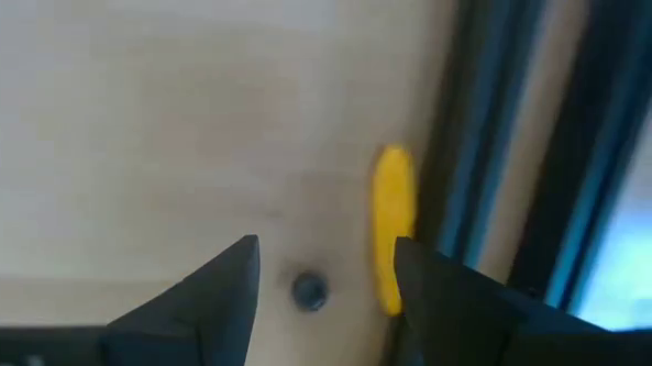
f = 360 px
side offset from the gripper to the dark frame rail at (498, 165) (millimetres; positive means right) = 71
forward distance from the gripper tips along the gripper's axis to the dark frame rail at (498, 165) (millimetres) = 47
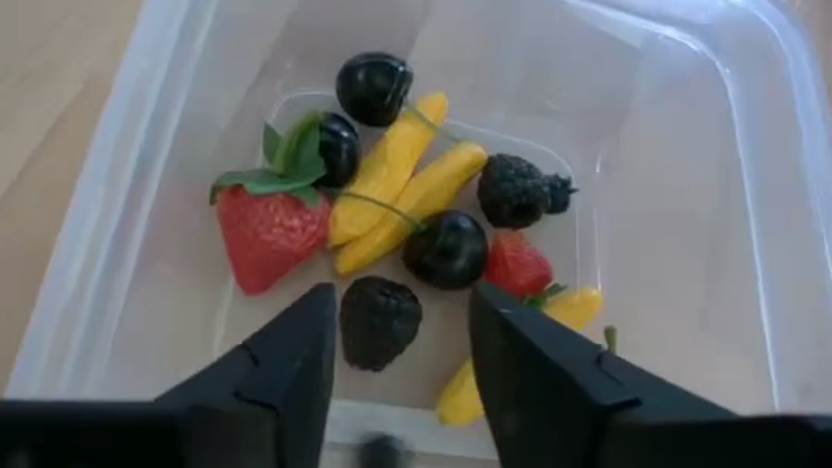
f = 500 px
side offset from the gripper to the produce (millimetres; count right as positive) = 5
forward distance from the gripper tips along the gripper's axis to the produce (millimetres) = 47
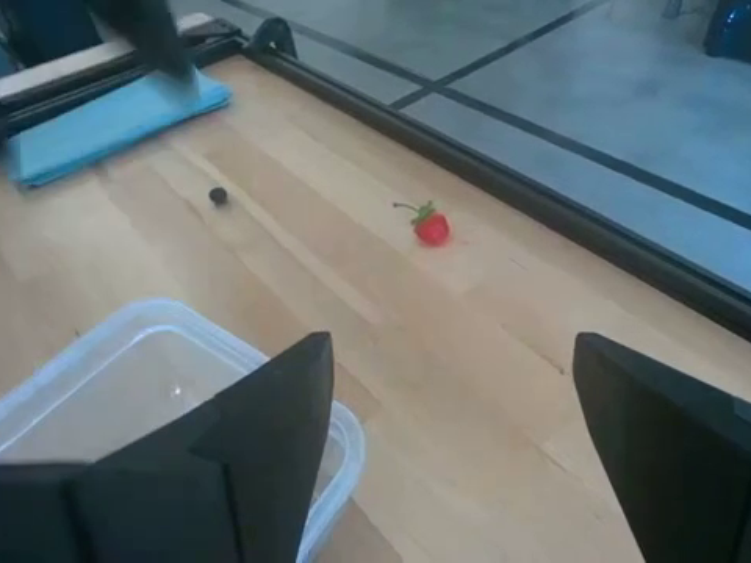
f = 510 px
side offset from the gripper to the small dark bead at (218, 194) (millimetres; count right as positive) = -185
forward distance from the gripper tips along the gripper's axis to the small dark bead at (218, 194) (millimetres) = 368
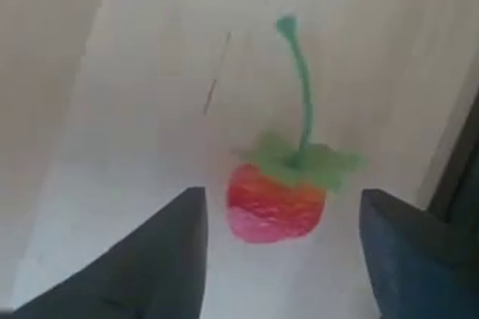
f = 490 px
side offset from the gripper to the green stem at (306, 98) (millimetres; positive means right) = 9
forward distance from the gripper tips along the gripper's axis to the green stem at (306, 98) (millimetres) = 27
